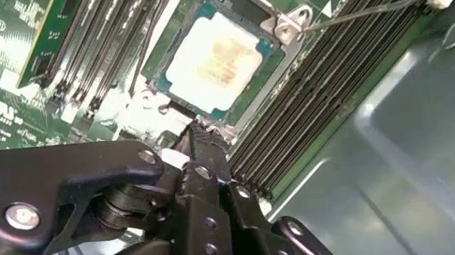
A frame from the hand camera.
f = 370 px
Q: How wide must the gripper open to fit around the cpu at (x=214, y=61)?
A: 4.2 centimetres
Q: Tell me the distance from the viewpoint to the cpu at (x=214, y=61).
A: 20.2 centimetres
